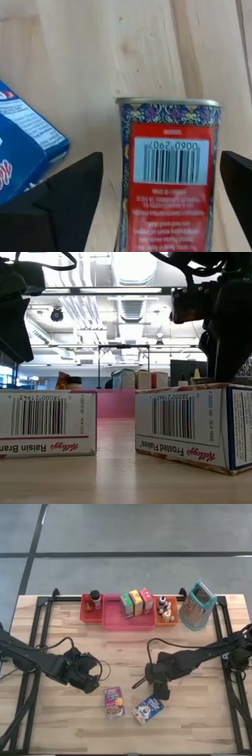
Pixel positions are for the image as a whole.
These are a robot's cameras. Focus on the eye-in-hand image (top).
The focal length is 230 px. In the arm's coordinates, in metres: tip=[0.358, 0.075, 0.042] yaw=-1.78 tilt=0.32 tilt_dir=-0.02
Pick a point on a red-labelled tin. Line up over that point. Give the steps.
Red-labelled tin: pixel (167, 168)
Where the gripper would land: (167, 163)
Offset right in the image ≈ 0.000 m
Offset up in the image ≈ 0.002 m
Image right, in the arm's axes = (cos(yaw), sin(yaw)) = (cos(-1.78), sin(-1.78)) = (-0.208, -0.978)
Image up, in the arm's axes = (-sin(yaw), cos(yaw)) = (0.978, -0.208)
Move = offset right × image right + offset up × image up = 0.000 × (-0.208, -0.978) + 0.002 × (0.978, -0.208) = (0.002, 0.000) m
Goal = tip + move = (0.358, 0.075) + (0.002, 0.000) = (0.360, 0.075) m
Length of the move = √(0.002² + 0.000²) = 0.002 m
Already lined up (within 0.02 m)? 0.002 < 0.02, so yes
